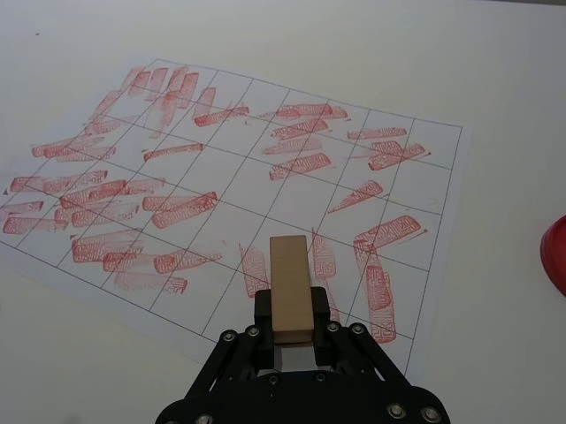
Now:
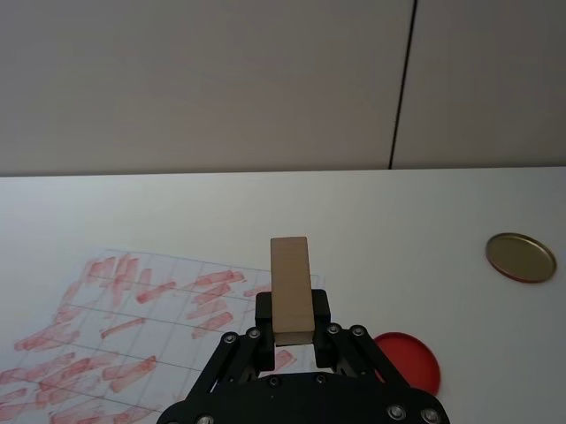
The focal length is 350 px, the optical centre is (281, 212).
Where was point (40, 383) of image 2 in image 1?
[61, 199]
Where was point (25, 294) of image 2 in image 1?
[50, 95]
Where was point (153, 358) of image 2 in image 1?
[213, 194]
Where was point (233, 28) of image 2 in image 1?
out of view
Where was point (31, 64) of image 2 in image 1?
out of view
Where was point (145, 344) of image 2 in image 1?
[202, 176]
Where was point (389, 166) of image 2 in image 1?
out of view
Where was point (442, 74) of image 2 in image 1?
out of view
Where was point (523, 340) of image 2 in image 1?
out of view
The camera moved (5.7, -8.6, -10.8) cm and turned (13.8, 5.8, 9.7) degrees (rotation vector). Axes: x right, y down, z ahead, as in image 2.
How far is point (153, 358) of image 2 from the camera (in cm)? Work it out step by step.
Match in image 1: (213, 194)
Lens distortion: small
With the camera's turn undone = (213, 194) rotated by (-13.8, -5.8, -9.7) degrees = (179, 295)
Shift in y = 295 - 358 = -63 px
Pixels from centre = 295 - 212 = 83 px
Depth = (focal length · move down - pixels from centre · move ahead) / shift = (350 · (-8.6) - 83 · (-10.8)) / (-63) = (-3010 - (-896.4)) / (-63) = -2113.6 / (-63) = 33.5 cm
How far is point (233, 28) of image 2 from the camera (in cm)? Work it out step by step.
Match in image 1: out of view, so can't triangulate
Depth by eye ≈ 38.8 cm
